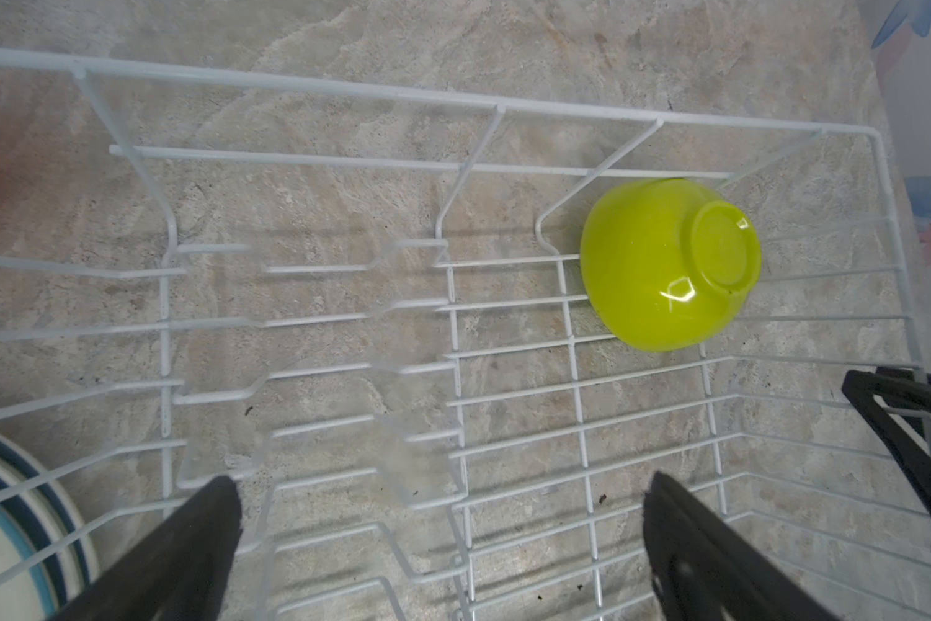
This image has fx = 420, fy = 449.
To point the jaws dead-on at the dish rack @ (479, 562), how much should they move horizontally and vertically in the tool frame? No need to be exact. Approximately 2 centimeters to the right and 18 centimeters down.
In order to align with the lime-green plastic bowl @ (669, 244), should the arm translate left or right? Right, no doubt.
